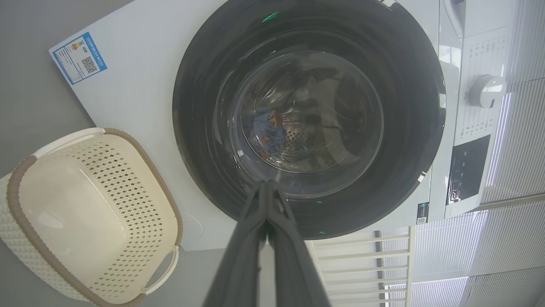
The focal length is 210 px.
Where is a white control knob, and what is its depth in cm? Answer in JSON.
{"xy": [487, 91], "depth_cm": 31.4}
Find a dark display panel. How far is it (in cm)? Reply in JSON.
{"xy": [467, 168], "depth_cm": 39.4}
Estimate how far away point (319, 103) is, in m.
0.398
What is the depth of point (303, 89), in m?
0.389
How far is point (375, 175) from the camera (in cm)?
38.6
